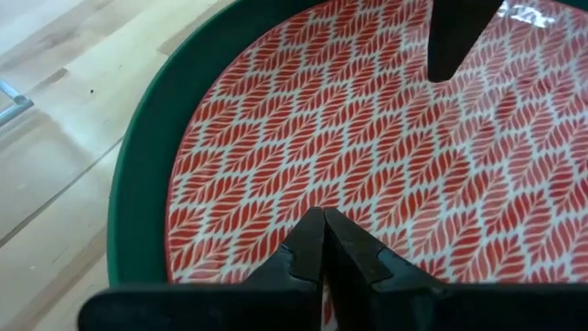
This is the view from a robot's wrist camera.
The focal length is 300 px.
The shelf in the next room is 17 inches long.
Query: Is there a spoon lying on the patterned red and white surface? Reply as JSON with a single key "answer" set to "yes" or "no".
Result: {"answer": "no"}
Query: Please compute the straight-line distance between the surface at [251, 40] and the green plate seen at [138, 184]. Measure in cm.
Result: Approximately 9.0 cm
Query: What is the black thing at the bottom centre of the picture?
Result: It is part of the gripper.
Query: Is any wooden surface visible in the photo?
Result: Yes, a light wooden surface can be seen.
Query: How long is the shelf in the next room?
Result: 17 inches
